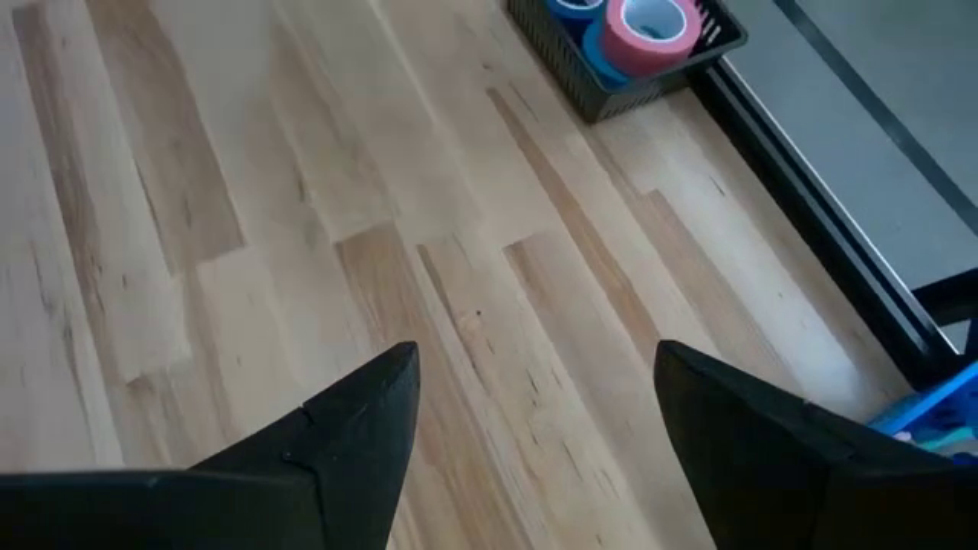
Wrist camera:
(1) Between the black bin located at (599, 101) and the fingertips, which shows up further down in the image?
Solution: the fingertips
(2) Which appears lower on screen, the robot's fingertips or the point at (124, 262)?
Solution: the robot's fingertips
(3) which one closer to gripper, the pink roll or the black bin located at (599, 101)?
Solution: the black bin
